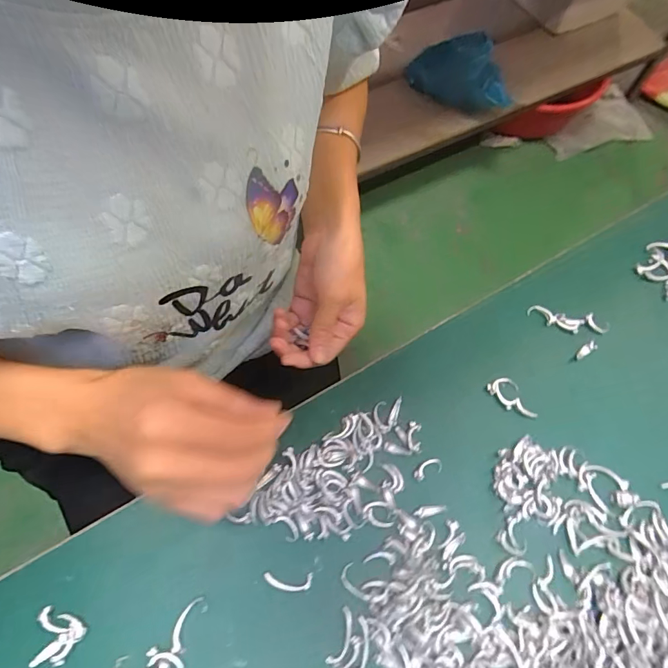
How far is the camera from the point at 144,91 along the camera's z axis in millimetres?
185

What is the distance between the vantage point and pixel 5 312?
0.22m

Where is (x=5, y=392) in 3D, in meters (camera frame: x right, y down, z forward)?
(-0.192, 0.034, 0.256)

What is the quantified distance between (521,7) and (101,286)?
1635mm

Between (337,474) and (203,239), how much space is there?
17.4 cm

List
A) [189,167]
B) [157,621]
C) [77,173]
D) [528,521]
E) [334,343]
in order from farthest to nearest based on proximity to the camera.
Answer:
[334,343] → [528,521] → [157,621] → [189,167] → [77,173]

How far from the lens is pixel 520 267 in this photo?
118.4cm

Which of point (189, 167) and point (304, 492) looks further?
point (304, 492)

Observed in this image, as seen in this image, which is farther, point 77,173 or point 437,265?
point 437,265

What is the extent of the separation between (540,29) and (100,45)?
1.58 metres

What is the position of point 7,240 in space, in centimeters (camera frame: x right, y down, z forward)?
(-13.9, -4.0, 18.6)

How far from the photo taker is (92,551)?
0.27 meters

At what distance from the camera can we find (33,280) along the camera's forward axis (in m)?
0.20

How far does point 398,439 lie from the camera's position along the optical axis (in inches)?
12.35

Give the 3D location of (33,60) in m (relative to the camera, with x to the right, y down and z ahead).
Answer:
(-0.111, -0.101, 0.162)

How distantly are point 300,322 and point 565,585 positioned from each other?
26.4 centimetres

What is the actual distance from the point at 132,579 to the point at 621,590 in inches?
11.95

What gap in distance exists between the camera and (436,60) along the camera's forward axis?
108.5 cm

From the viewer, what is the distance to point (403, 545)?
285 mm

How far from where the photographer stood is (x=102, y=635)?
0.837 feet

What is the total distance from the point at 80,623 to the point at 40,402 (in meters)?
0.13

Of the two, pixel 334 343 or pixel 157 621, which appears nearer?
pixel 157 621

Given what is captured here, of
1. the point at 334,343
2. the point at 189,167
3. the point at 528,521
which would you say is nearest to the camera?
the point at 189,167
